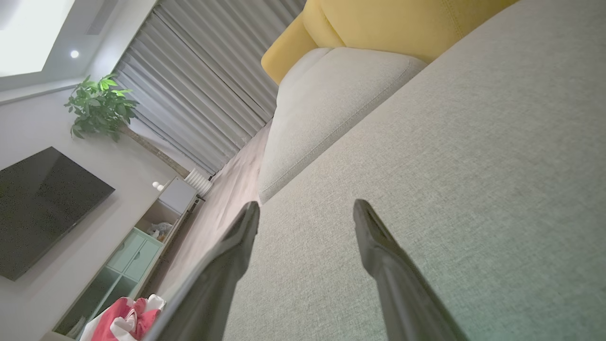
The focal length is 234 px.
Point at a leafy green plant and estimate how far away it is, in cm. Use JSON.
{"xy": [99, 106], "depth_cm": 257.3}
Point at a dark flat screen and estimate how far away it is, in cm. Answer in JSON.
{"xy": [43, 208], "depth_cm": 186.8}
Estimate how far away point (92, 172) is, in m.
2.507
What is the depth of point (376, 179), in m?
0.254
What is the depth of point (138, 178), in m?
2.940
